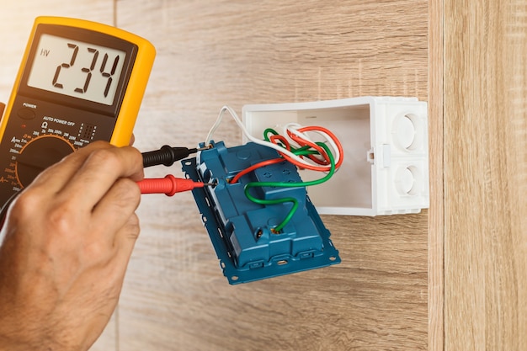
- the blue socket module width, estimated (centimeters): 8.5
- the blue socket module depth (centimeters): 68.7
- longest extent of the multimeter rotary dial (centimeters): 5.0
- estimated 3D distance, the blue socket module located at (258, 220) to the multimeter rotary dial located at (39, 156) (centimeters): 20.9
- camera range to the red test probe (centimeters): 64.4
